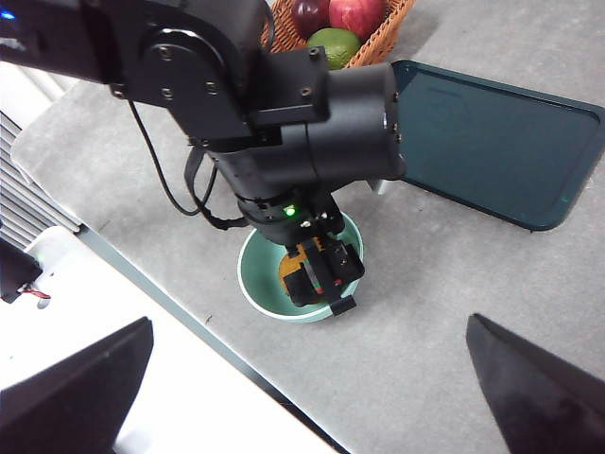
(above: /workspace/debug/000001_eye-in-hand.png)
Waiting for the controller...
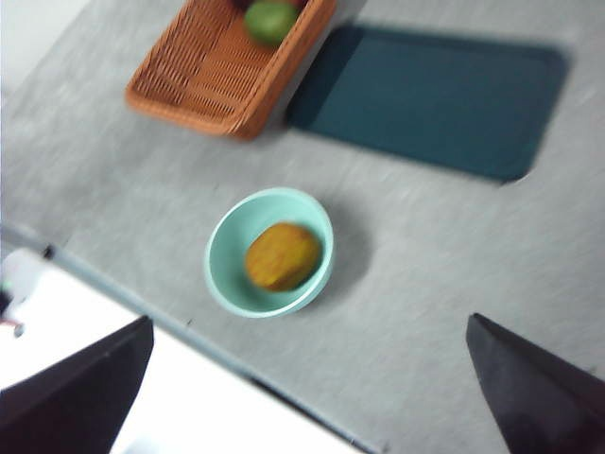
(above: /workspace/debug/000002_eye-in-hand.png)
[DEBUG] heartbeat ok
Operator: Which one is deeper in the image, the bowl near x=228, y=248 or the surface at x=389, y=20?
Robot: the surface at x=389, y=20
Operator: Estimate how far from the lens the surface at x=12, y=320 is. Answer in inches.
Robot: approx. 19.9 inches
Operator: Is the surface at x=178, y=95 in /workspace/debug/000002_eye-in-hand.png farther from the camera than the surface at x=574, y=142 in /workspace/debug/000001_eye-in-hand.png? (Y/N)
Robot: Y
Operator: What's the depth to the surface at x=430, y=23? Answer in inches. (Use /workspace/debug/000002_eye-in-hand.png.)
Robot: approx. 19.2 inches
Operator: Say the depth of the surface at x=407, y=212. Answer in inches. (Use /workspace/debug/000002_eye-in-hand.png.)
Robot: approx. 16.0 inches
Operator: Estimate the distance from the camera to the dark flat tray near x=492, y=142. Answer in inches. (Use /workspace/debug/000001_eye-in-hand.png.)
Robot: approx. 18.1 inches
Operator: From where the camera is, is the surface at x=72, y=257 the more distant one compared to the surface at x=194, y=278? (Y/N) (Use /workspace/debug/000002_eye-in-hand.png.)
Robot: Y
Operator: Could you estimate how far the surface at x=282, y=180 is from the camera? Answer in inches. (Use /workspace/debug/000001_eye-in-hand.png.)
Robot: approx. 10.2 inches
